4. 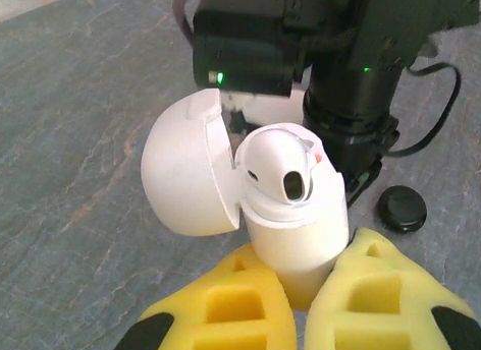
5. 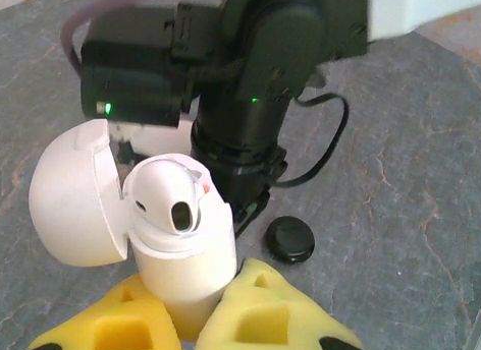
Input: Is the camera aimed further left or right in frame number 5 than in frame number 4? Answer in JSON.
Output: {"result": "right"}
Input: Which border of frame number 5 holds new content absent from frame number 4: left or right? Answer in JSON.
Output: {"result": "right"}
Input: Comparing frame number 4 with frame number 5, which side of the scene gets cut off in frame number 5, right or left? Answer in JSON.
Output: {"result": "left"}
